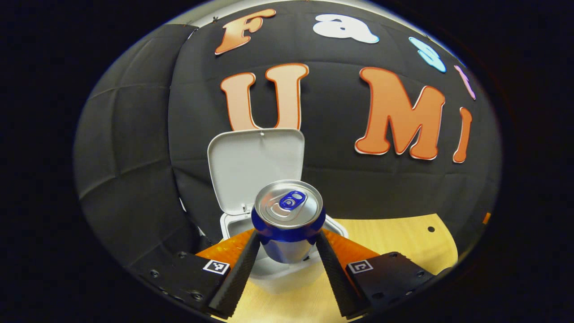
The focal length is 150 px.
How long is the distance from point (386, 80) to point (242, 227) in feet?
2.162

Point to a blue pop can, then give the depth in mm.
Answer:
(289, 220), 96 mm

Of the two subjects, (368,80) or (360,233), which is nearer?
(368,80)

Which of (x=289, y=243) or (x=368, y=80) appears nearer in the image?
(x=289, y=243)

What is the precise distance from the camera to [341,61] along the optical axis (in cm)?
32.7

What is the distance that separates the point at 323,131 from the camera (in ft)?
1.421

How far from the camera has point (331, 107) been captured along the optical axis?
1.307 feet

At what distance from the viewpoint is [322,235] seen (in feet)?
0.389

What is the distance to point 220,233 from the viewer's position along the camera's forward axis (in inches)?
27.79

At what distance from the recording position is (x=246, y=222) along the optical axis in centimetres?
31.3

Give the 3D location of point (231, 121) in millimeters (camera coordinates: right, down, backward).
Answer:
(-215, -182, -497)

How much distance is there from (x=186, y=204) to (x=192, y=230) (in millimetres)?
190

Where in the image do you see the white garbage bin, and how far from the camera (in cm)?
(233, 226), 28.5 cm

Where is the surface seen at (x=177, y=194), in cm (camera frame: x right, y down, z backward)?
(-56.4, 18.1, -55.7)

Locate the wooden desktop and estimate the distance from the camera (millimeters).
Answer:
(394, 237), 417 millimeters

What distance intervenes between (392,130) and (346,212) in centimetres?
42.3

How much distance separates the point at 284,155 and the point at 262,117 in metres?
0.217

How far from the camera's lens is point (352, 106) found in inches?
14.98

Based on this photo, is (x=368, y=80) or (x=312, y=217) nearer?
(x=312, y=217)

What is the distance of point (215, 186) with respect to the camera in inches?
10.63
